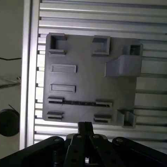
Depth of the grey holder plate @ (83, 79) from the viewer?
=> 323mm
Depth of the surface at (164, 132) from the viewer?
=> 347mm
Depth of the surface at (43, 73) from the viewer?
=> 325mm
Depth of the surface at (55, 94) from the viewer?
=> 319mm
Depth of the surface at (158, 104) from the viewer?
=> 342mm
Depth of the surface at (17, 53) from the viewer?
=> 1080mm
